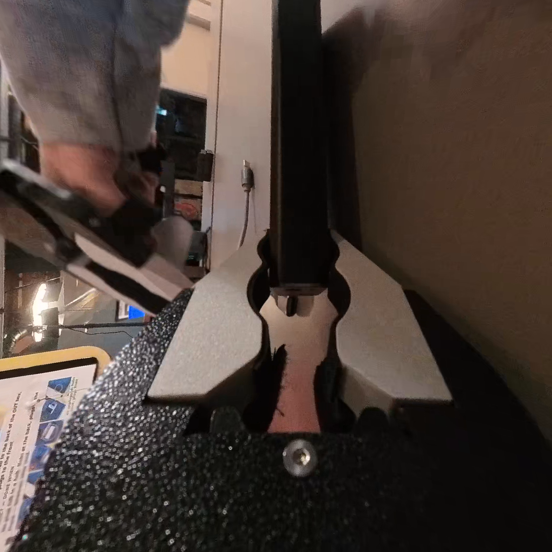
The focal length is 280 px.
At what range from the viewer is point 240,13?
373 mm

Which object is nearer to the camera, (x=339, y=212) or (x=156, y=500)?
(x=156, y=500)

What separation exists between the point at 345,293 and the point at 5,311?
14.612 ft

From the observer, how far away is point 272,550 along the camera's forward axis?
0.139 ft

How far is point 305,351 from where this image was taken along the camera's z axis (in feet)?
0.592

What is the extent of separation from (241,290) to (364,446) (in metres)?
0.058

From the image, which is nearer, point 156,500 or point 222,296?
point 156,500

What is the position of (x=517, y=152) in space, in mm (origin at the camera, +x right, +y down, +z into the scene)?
(64, -33, 68)

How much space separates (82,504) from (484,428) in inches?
2.95

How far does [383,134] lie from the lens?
0.114 meters

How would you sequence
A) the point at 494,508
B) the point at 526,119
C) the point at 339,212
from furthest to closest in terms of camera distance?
1. the point at 339,212
2. the point at 526,119
3. the point at 494,508

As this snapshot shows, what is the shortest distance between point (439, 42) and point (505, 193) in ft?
0.201

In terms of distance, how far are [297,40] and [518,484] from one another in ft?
0.538

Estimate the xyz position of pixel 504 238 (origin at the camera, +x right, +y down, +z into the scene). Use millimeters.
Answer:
(62, -10, 71)

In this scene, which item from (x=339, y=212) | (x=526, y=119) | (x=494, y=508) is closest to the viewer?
(x=494, y=508)

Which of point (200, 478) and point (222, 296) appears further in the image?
point (222, 296)

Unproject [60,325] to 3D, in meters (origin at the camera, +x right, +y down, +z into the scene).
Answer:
(-1.063, 0.238, 1.536)

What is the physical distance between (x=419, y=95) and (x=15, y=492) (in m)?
0.590

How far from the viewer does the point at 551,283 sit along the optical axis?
6.2 cm

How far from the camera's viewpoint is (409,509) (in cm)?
4.4

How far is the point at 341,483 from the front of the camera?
4.8 centimetres

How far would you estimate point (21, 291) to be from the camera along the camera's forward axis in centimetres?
345.8

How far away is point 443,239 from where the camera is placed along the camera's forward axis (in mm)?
88
